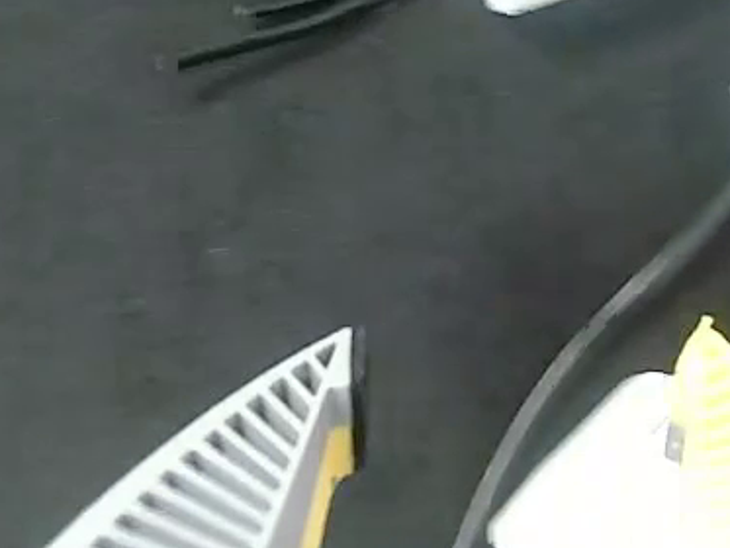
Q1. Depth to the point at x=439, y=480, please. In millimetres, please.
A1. Approx. 196 mm

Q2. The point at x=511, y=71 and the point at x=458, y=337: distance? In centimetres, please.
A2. Approx. 6.7 cm

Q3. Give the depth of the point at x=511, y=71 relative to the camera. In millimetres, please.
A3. Approx. 215 mm

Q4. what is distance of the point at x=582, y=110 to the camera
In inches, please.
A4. Approx. 8.4 in

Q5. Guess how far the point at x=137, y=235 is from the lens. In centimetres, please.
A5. Approx. 20.8 cm

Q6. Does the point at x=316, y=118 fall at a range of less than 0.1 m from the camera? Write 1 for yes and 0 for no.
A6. 0

